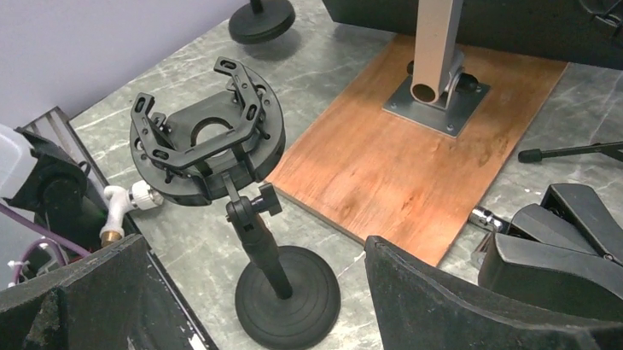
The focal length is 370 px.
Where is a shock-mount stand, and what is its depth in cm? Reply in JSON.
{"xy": [196, 172], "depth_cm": 23.9}
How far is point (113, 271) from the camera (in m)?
0.119
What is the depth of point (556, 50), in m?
0.453
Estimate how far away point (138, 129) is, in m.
0.238
